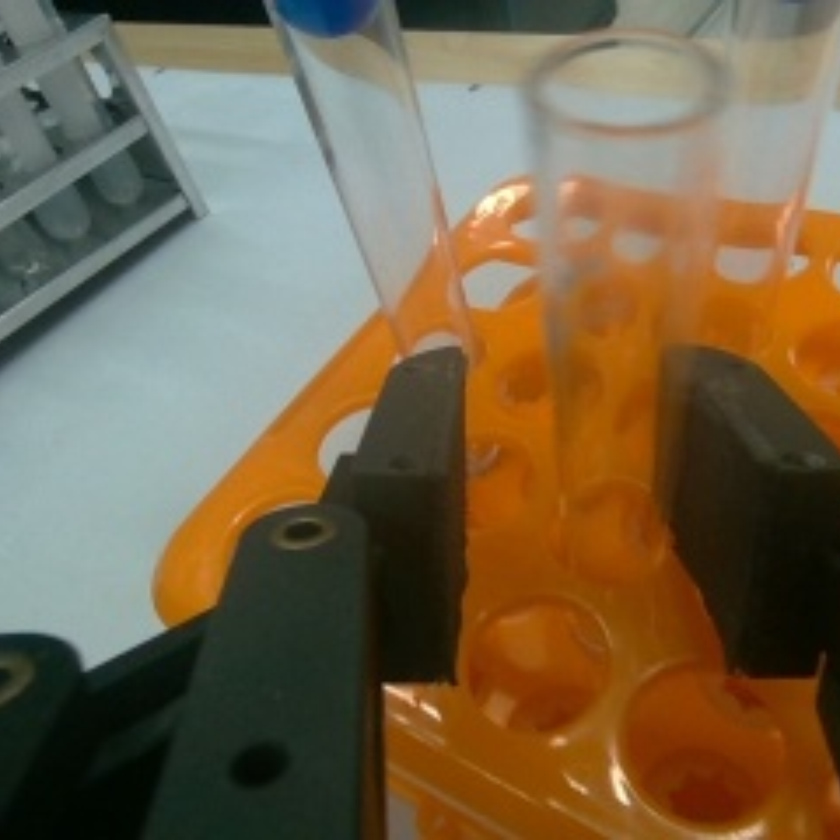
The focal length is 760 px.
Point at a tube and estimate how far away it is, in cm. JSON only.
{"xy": [369, 120], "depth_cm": 9.5}
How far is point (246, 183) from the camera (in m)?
0.301
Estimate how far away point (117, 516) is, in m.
0.194
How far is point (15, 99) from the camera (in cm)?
22.9
